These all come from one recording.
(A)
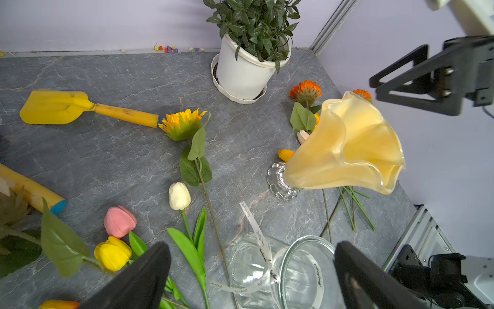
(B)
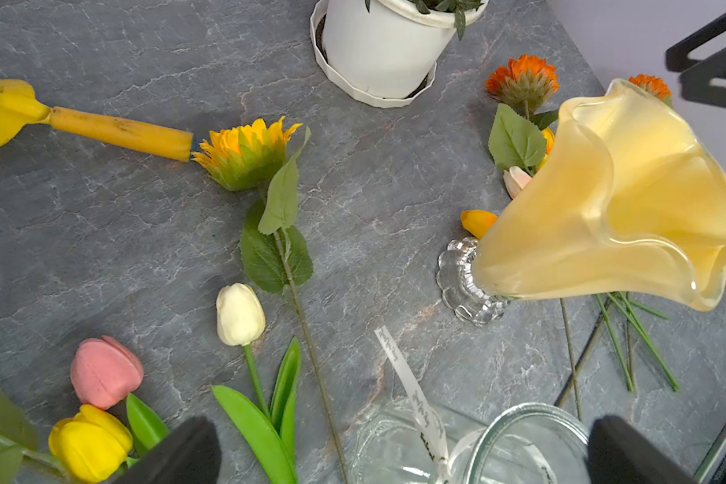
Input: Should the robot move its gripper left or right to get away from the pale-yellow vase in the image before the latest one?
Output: left
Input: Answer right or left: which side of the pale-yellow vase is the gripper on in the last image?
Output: left
